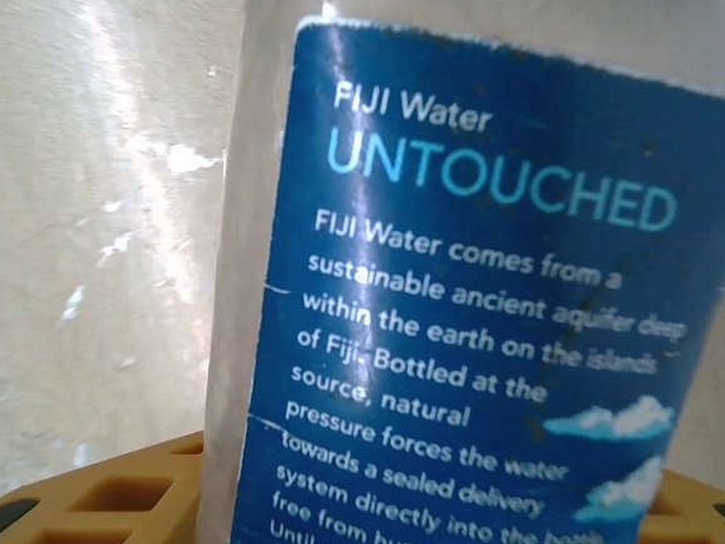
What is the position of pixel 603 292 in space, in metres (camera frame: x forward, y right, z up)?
(0.043, 0.021, -0.002)

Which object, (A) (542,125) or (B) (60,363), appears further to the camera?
(B) (60,363)

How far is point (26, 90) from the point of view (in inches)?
4.14

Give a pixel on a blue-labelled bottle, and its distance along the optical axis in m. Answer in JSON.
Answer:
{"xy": [469, 346], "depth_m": 0.043}

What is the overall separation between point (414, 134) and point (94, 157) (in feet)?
0.304

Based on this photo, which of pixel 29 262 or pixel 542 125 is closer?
pixel 542 125

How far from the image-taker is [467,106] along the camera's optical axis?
0.130ft

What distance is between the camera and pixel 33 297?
116 mm

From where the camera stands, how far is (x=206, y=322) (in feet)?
0.375

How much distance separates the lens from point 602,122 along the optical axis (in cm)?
4.0

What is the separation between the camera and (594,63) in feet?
0.128

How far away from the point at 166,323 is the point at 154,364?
0.44 inches

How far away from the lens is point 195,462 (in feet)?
0.243

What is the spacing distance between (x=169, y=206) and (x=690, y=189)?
0.098 metres

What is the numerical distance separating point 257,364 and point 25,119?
0.311 ft

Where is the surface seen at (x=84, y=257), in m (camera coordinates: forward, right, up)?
(0.113, -0.064, 0.003)

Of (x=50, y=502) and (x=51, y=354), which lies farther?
(x=51, y=354)

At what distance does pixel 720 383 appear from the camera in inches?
4.32
